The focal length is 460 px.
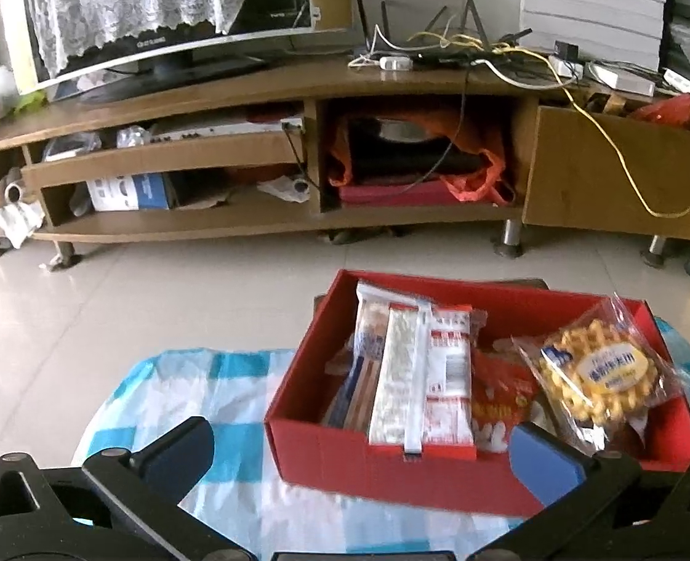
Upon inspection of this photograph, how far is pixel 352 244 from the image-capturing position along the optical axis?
1.03m

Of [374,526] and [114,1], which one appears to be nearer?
[374,526]

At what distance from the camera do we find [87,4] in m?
0.82

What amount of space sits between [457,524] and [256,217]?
0.76 meters

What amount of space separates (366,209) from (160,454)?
812 mm

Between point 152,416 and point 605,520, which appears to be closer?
point 605,520

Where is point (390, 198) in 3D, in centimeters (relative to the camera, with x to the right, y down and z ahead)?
(8.6, -15.7, 87.1)

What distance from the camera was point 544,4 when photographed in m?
0.88

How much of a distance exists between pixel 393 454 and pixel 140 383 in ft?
0.83

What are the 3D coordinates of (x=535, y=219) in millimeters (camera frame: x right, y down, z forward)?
(362, -121, 824)

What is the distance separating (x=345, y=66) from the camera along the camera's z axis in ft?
2.84

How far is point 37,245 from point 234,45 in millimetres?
824

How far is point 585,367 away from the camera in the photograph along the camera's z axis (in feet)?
0.88

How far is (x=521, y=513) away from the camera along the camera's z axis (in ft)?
0.84

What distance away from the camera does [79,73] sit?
926 mm

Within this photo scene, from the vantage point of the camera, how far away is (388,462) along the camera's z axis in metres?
0.25

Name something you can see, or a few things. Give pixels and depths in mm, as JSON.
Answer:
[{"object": "orange plastic bag", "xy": [415, 150], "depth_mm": 875}]

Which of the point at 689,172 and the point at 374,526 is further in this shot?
the point at 689,172
